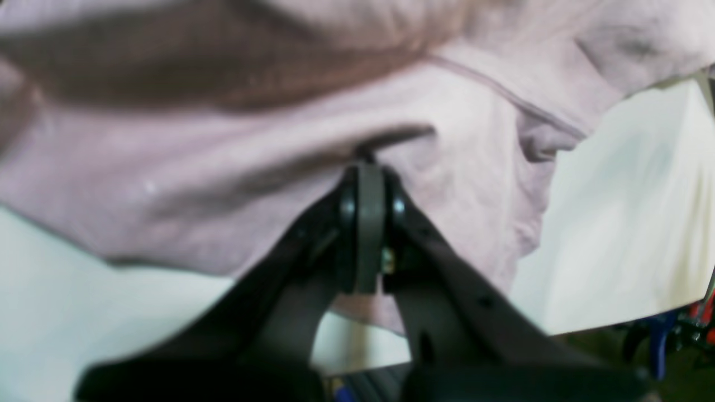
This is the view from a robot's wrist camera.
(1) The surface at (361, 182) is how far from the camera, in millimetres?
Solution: 102 mm
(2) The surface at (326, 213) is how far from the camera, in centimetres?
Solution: 9 cm
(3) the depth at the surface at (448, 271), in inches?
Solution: 3 in
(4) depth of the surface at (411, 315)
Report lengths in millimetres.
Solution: 89 mm
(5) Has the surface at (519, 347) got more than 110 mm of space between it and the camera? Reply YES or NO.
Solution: NO
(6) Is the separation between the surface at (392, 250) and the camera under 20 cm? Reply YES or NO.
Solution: YES
